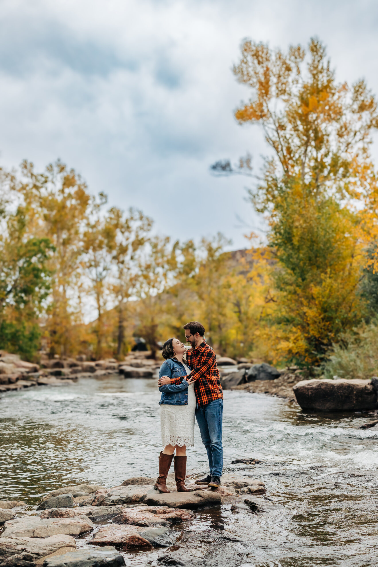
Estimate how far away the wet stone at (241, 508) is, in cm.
533.6
